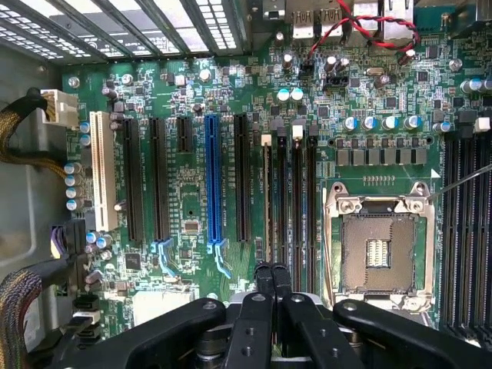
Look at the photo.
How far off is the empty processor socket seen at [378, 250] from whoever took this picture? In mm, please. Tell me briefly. Looks like 214mm.
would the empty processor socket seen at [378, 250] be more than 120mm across No.
